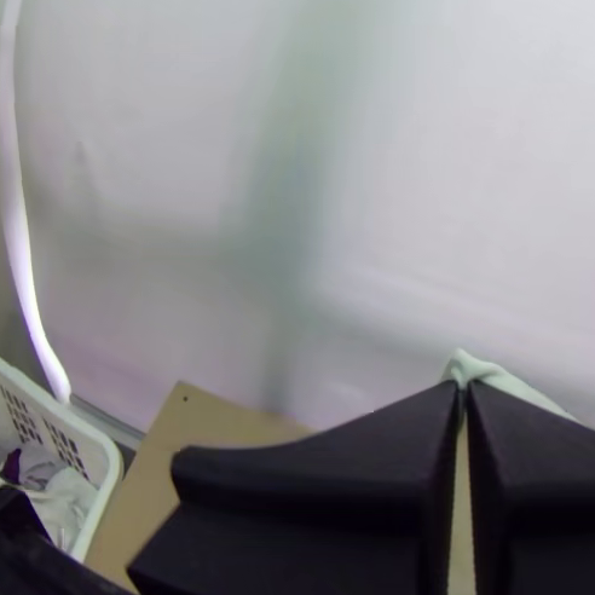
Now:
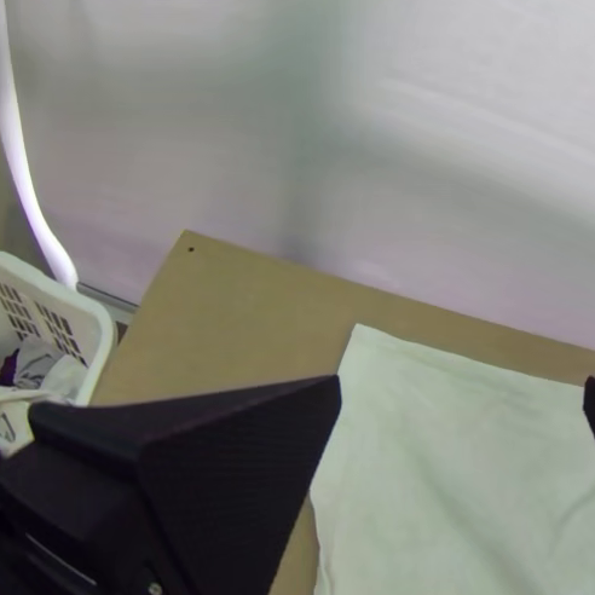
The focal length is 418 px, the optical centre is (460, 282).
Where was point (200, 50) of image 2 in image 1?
[190, 230]
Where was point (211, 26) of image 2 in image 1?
[199, 211]
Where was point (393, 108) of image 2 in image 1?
[353, 294]
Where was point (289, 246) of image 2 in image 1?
[269, 397]
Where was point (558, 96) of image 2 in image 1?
[490, 282]
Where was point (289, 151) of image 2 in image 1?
[268, 323]
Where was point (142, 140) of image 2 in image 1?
[140, 294]
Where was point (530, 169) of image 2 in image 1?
[471, 341]
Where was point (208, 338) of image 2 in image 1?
hidden
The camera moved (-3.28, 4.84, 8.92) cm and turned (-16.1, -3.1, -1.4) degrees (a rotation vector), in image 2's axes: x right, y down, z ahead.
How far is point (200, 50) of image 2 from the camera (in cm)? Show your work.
Same point in image 1: (190, 230)
Lens distortion: too large to triangulate
Depth ≈ 31.2 cm
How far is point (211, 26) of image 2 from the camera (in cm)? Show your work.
Same point in image 1: (199, 211)
Lens distortion: too large to triangulate
Depth ≈ 29.5 cm
